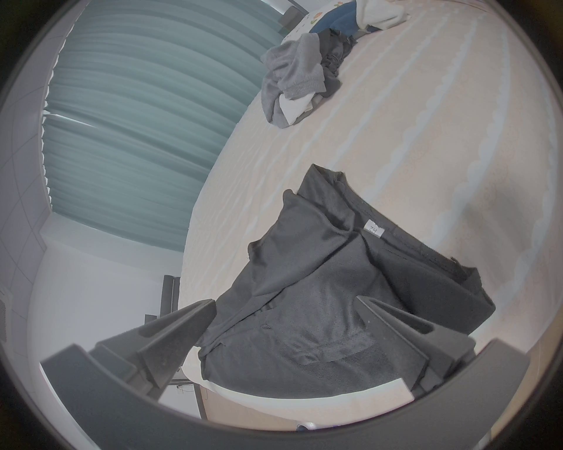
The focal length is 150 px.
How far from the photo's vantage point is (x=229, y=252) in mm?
374

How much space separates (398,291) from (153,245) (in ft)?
9.78

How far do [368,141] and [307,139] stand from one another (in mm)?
127

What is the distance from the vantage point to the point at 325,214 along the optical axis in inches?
6.71

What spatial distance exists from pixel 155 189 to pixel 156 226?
66.6cm

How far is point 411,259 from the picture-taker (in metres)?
0.09

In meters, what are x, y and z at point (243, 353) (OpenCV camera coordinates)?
(-0.064, 0.219, 0.209)

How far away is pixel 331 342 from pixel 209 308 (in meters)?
0.11

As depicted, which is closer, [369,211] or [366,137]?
[369,211]

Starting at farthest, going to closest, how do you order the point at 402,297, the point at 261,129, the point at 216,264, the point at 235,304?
the point at 261,129 → the point at 216,264 → the point at 235,304 → the point at 402,297

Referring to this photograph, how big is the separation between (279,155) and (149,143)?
168.3 centimetres

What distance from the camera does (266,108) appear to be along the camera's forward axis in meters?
0.35

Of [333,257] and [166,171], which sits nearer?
[333,257]

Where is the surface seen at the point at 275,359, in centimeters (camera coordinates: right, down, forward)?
(-0.7, 17.3, 15.7)

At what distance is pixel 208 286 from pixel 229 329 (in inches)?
8.92

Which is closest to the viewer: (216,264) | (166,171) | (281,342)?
(281,342)

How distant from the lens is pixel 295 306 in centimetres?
16.0

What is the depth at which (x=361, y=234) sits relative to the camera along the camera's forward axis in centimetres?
13.5

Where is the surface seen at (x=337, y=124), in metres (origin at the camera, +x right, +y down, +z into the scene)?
(0.089, -0.160, 0.206)

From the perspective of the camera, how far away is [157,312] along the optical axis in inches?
68.07

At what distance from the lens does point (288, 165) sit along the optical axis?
27.7cm

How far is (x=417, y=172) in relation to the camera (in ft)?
0.36

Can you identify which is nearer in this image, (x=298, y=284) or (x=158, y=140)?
(x=298, y=284)
